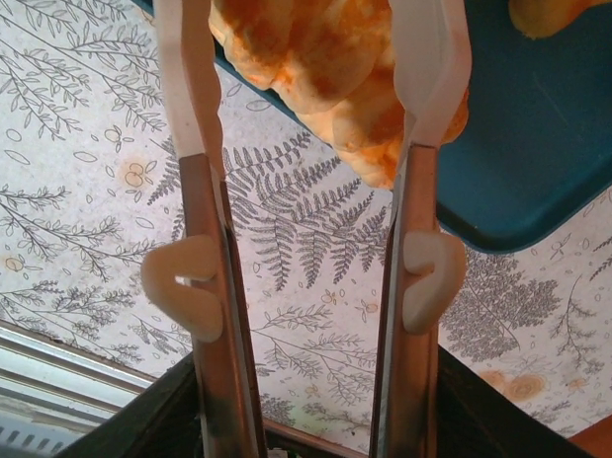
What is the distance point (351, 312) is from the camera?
26.7 cm

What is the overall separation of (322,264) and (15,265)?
18.0 cm

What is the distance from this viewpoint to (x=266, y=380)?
0.30m

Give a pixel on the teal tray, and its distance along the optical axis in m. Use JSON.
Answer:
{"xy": [544, 139], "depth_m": 0.204}

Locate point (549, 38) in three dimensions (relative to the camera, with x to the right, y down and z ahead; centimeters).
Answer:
(11.3, -8.9, 17.7)

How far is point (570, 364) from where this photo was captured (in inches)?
12.81

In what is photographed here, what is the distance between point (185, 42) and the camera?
0.08m

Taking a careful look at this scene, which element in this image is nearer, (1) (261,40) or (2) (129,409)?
(2) (129,409)

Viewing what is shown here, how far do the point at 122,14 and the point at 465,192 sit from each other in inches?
7.50

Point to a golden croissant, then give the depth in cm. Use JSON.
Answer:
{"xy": [316, 62], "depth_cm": 13.2}

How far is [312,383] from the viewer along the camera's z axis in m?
0.30

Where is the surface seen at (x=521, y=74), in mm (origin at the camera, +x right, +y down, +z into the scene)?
(104, -75, 185)

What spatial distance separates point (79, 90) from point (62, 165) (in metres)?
0.04

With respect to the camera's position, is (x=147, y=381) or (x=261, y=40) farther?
(x=147, y=381)

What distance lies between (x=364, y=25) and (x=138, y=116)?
115 mm

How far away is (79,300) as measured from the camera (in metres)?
0.24

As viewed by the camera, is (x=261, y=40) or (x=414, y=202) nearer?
(x=414, y=202)

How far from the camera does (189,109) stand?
0.258ft

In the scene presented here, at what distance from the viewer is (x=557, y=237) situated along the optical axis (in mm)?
248
